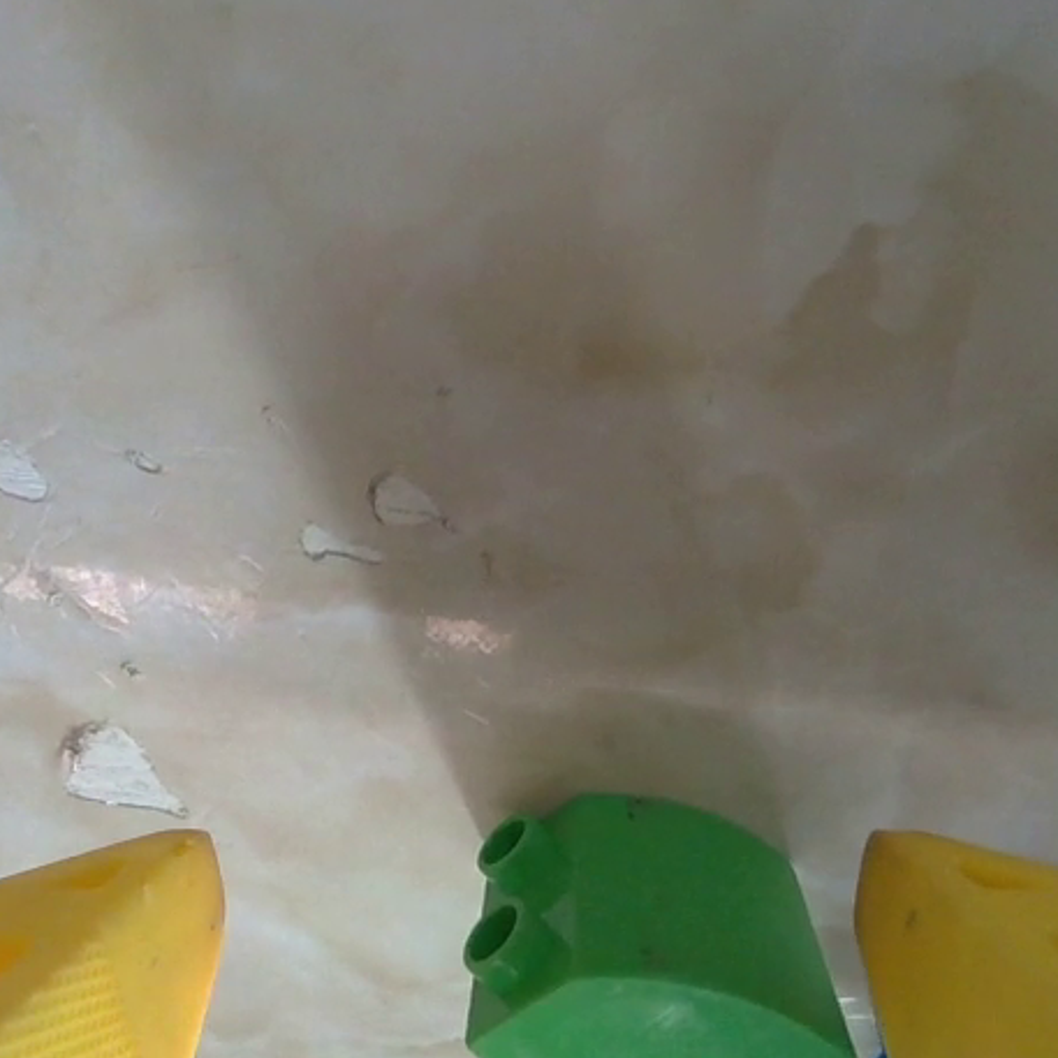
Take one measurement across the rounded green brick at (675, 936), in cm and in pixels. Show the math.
Real size ≈ 4.2 cm
Endpoints: (468, 936), (816, 936)
Size in pixels = 816 - 468 = 348 px
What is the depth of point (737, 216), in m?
0.098
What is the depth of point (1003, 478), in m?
0.106
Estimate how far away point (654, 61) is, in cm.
9.3
